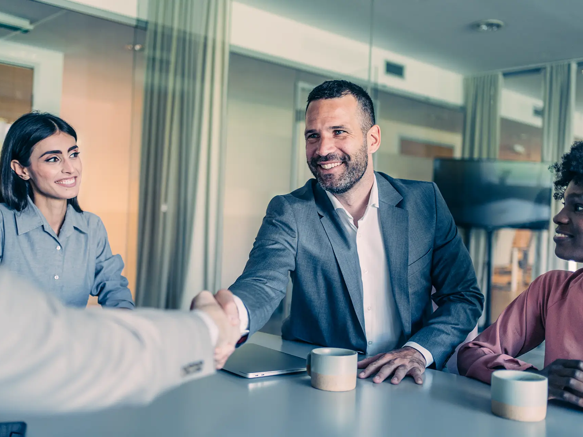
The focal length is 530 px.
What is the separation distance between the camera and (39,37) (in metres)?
3.98

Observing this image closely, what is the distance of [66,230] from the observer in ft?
7.24

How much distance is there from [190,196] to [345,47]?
182 cm

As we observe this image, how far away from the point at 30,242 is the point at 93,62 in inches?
112

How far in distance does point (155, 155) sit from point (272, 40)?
58.0 inches

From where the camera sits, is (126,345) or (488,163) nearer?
(126,345)

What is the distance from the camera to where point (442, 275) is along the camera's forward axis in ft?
6.18

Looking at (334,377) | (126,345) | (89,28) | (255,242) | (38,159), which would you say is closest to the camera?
(126,345)

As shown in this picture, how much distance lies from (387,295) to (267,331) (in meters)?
3.19

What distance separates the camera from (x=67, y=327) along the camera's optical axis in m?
0.56

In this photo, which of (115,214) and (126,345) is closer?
(126,345)

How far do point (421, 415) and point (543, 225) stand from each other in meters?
2.86

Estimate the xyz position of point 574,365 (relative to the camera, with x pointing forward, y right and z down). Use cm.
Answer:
(113, 60, 31)

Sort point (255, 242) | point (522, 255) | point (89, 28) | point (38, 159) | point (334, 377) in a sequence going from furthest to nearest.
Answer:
point (89, 28), point (522, 255), point (38, 159), point (255, 242), point (334, 377)

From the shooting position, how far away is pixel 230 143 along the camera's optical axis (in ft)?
16.1

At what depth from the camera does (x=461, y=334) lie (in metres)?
1.70

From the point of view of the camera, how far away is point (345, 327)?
70.8 inches

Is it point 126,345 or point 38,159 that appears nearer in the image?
point 126,345

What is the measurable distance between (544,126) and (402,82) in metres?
1.27

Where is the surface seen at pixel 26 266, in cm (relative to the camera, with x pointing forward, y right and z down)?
(212, -105, 19)

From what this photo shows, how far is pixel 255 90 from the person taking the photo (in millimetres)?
5060

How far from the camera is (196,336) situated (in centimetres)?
71

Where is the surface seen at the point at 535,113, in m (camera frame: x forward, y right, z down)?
(3.50, 1.61, -0.69)
